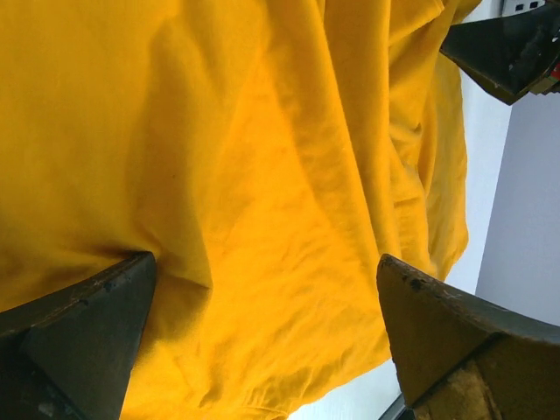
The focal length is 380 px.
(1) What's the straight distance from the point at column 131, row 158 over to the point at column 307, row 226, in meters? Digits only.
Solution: 0.117
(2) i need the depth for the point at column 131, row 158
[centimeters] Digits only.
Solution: 13.6
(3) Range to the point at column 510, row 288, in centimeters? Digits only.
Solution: 66.9
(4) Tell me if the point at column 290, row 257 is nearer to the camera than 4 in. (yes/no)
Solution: no
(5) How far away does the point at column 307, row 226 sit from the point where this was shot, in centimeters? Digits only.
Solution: 22.4
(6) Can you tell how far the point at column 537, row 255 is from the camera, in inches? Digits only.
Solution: 25.0
